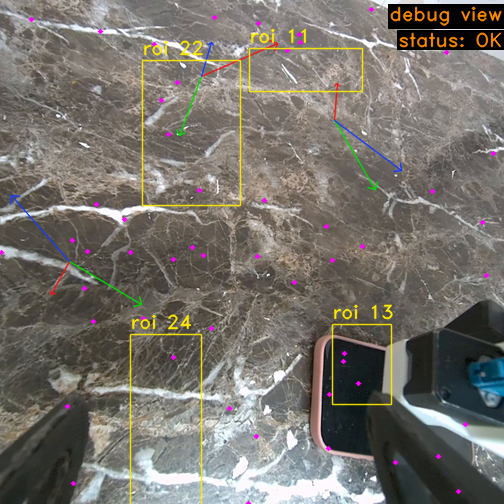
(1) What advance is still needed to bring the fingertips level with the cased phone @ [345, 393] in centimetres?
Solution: 7.9 cm
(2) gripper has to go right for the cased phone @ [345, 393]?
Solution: yes
